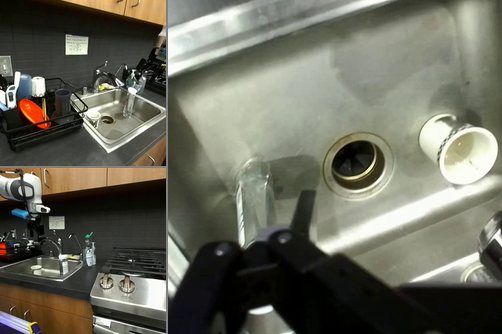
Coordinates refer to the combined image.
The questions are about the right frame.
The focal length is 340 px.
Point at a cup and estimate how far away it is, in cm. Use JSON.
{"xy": [461, 148], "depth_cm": 49.1}
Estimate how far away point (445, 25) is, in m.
0.474
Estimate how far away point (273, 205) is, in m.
0.412
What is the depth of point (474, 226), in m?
0.534
